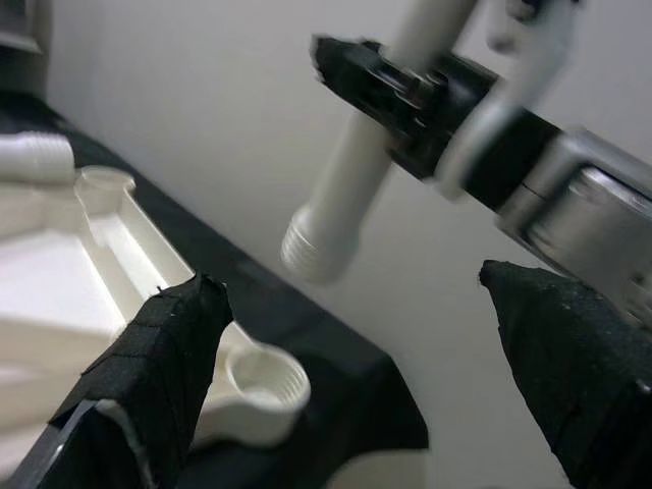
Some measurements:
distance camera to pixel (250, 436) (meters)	0.244
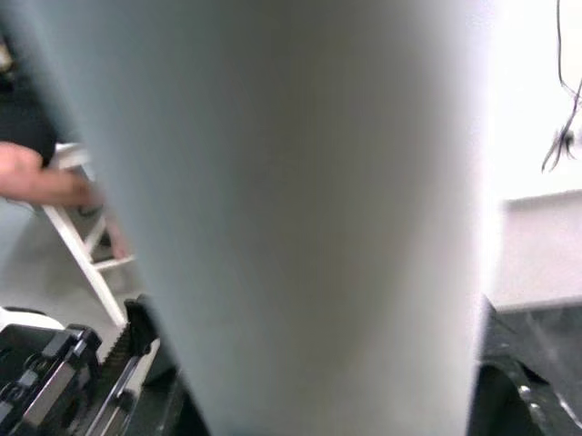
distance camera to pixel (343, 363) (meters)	0.060
